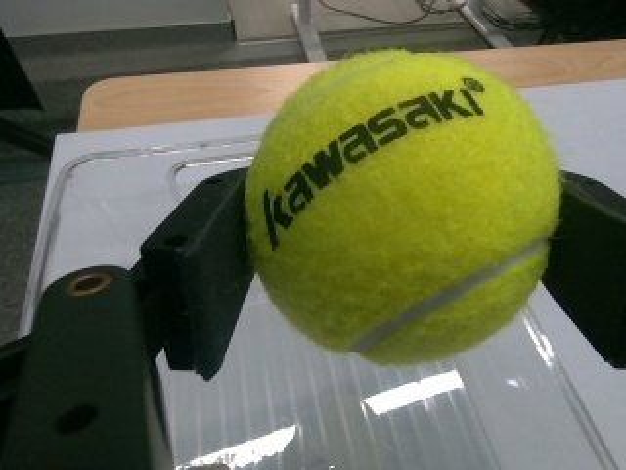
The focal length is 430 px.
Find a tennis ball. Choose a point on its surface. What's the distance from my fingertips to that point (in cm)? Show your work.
Where the fingertips would meet: at (386, 216), depth ≈ 10.8 cm
Tennis ball: at (403, 190), depth ≈ 6.0 cm
Forward = object depth − fingertip depth = 6.0 − 10.8 = -4.8 cm
Right of the fingertips ≈ 0.0 cm
Down from the fingertips ≈ -0.2 cm
Distance = √(forward² + right² + down²) = √((-4.8)² + 0.0² + (-0.2)²) = 4.8 cm
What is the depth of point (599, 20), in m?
1.58
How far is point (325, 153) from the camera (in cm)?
6.3
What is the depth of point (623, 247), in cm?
7.7
